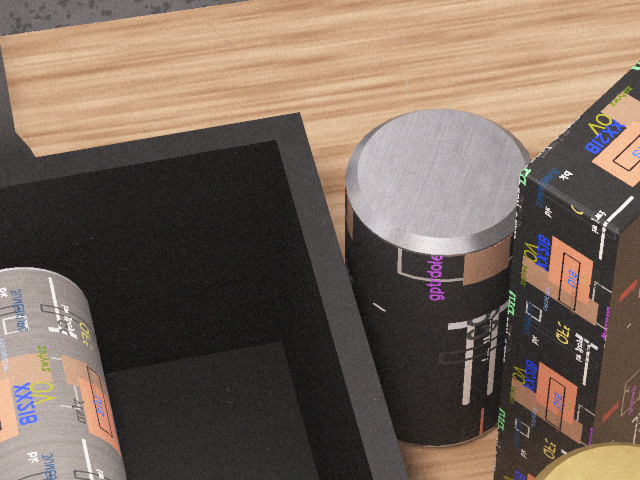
Find the distance between the can @ (435, 266) and pixel (395, 99). Use cm. Just the number.

20.9

60 centimetres: is the can @ (435, 266) farther than that from the camera? Return a boolean.

true

distance from camera to pixel (395, 99)? Use cm. Just the number.

106.2

Which one is less deep in the scene, pixel (349, 68) or pixel (328, 277)?

pixel (328, 277)

How far away from the viewer does pixel (250, 364) sit? Use cm. Just the number.

97.3

